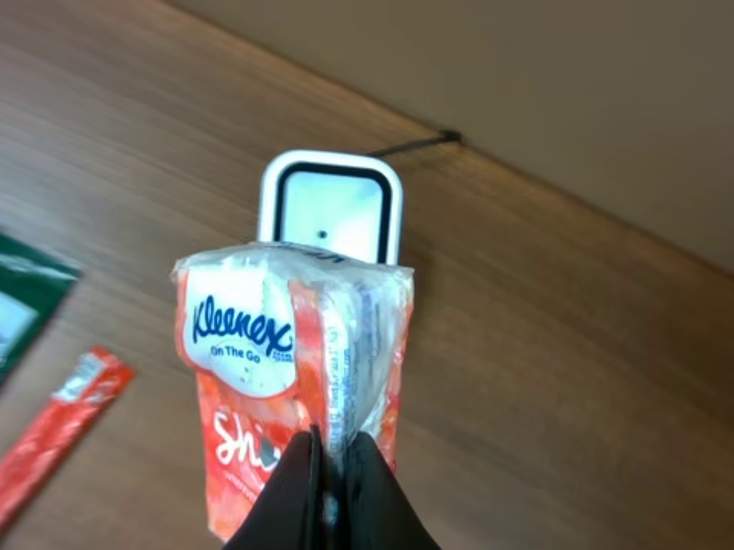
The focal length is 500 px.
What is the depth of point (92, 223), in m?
0.37
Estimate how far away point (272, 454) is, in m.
0.10
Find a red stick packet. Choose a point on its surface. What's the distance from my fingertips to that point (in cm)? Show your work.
Where the fingertips would meet: at (332, 455), depth ≈ 9.5 cm
Red stick packet: at (81, 399), depth ≈ 32.5 cm
Forward = object depth - fingertip depth = 32.5 - 9.5 = 23.0 cm
Right of the fingertips ≈ -16.6 cm
Down from the fingertips ≈ 4.8 cm
Distance = √(forward² + right² + down²) = √(23.0² + (-16.6)² + 4.8²) = 28.8 cm
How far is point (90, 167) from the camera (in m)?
0.38
